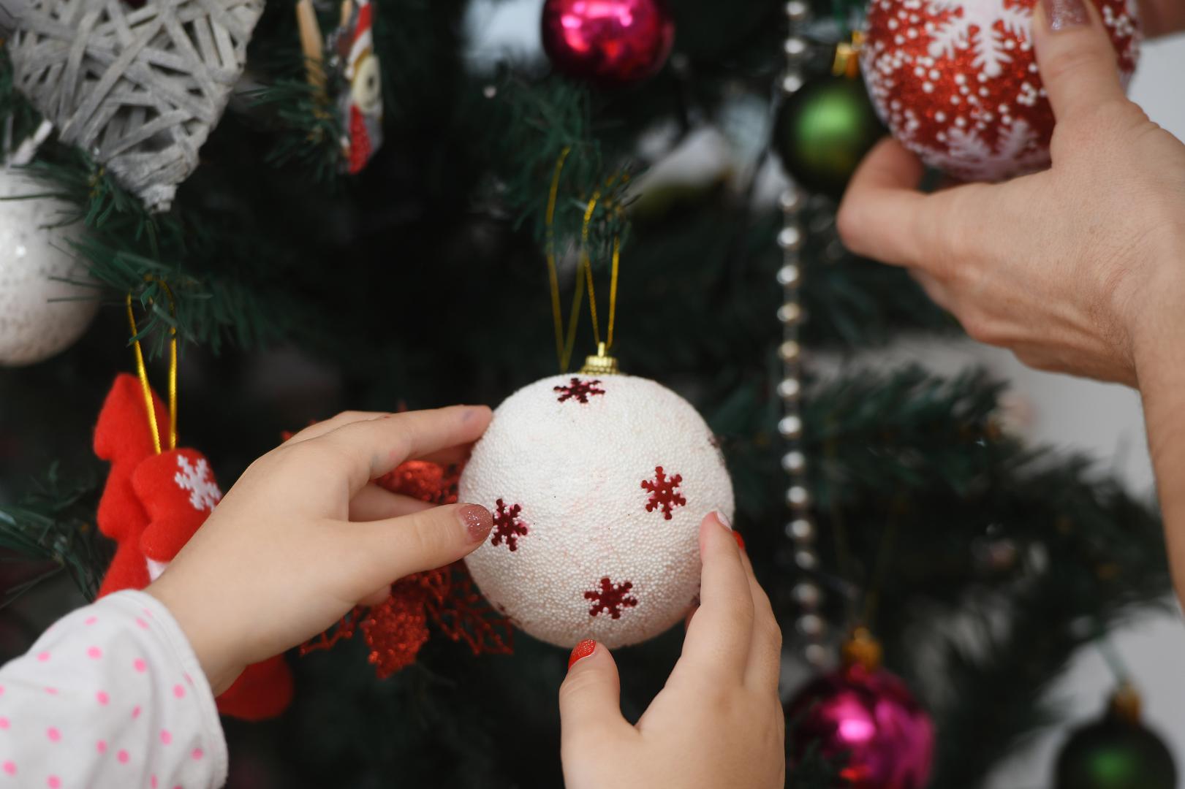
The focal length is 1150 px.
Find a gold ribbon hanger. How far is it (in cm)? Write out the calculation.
Position in the image: (143, 370)
Edges: (150, 277), (160, 451)
Apparent size = √((160 − 150)² + (451 − 277)²) = 174 px
Physical size ≈ 5.1 cm
Distance from the camera = focal length × physical size / apparent size = 1150 × 5.1 / 174 = 33.7 cm
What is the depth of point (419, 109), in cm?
46.3
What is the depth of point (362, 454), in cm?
31.7
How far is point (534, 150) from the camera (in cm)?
38.9
